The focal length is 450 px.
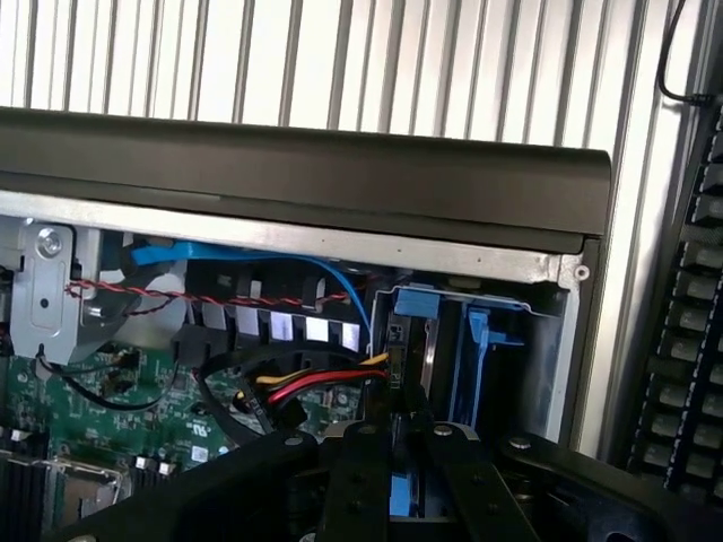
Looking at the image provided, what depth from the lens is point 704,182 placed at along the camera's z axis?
27.0 centimetres

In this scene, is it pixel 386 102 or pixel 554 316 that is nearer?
pixel 554 316

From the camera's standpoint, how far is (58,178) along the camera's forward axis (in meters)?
0.19

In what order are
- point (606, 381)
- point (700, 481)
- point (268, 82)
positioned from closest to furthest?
point (700, 481) → point (606, 381) → point (268, 82)

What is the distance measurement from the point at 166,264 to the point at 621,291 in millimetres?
298

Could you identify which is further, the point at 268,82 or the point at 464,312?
the point at 268,82

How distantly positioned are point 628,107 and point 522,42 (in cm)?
8.6

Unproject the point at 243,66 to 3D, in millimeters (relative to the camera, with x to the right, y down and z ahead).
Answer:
(-94, -168, 354)

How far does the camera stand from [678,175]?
297 millimetres

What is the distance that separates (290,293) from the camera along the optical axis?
23.5 cm

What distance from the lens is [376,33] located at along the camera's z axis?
0.33 meters

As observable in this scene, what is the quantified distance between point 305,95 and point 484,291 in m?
0.25

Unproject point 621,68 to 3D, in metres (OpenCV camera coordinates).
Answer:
(0.179, -0.143, 0.302)

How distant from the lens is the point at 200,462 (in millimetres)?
350

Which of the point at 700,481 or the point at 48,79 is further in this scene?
the point at 48,79

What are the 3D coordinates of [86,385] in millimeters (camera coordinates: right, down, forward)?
(-228, 91, 365)

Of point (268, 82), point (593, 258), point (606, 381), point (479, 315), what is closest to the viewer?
point (593, 258)

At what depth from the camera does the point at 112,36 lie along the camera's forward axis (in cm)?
37.4

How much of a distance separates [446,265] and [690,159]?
23.7 centimetres

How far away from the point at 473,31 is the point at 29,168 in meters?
0.29

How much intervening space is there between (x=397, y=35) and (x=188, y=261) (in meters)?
0.23

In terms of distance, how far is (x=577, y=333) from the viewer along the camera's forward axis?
0.15 meters

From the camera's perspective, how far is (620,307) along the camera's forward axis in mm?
308
